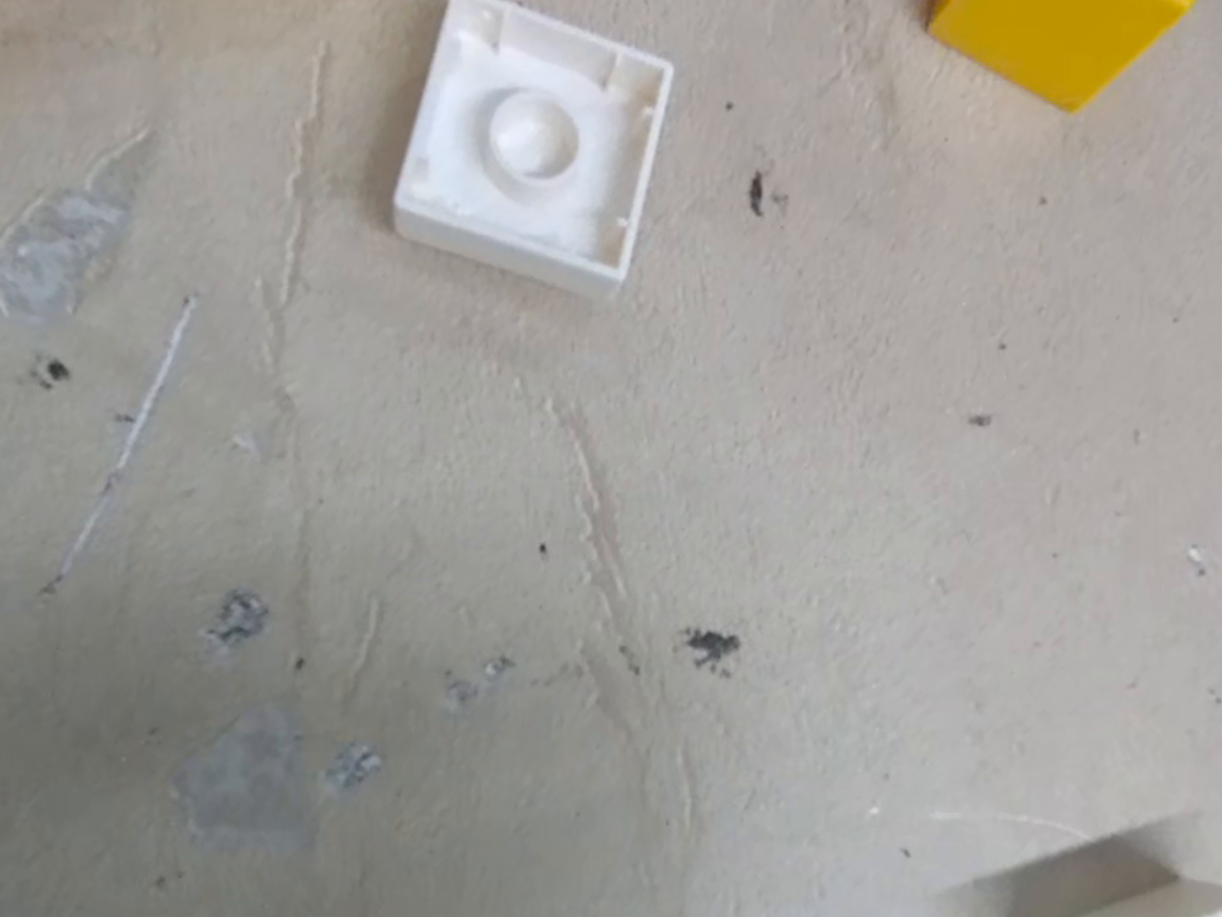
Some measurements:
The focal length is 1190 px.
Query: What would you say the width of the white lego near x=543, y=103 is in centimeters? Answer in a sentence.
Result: The true width of the white lego near x=543, y=103 is 3.2 cm.
